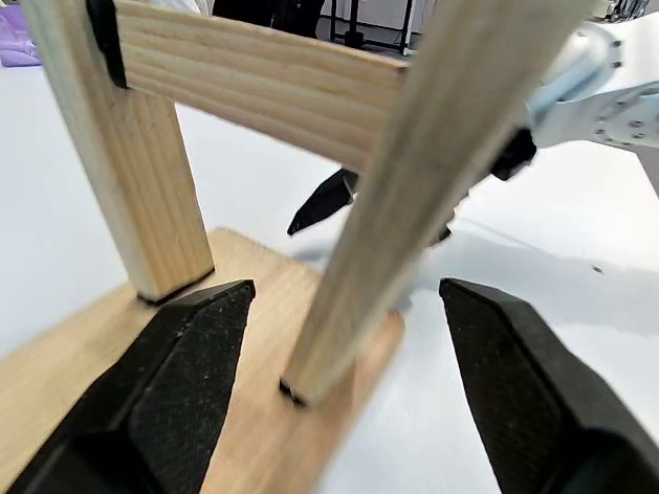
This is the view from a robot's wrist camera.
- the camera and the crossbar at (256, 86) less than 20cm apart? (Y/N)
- Y
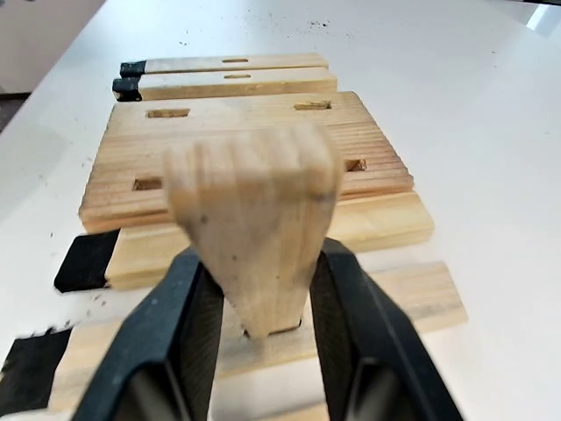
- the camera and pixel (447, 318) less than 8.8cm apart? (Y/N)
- N
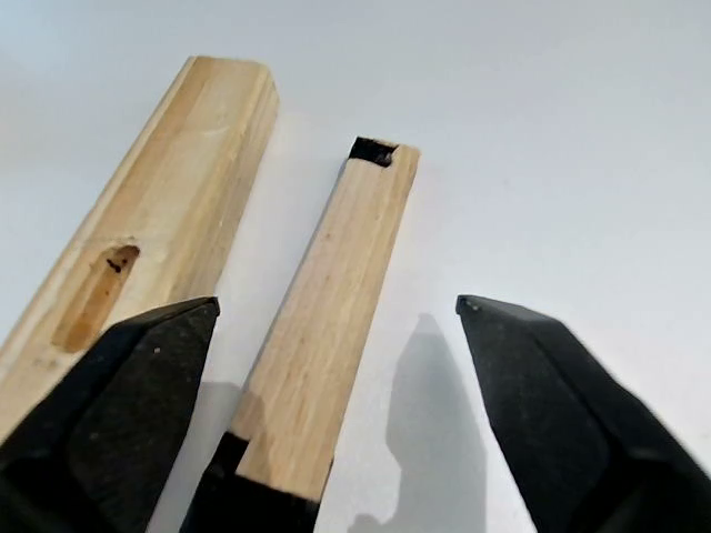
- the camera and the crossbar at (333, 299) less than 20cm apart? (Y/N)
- Y
